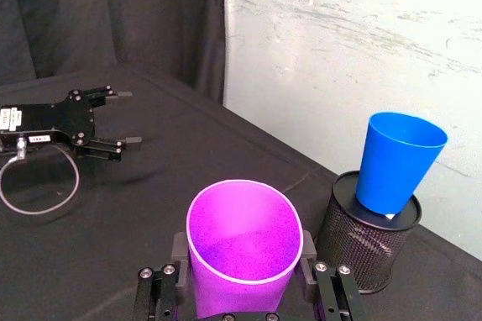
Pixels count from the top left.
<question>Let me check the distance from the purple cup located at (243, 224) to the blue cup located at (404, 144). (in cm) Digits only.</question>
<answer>16.6</answer>
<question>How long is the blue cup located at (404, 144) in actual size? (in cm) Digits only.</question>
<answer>9.3</answer>
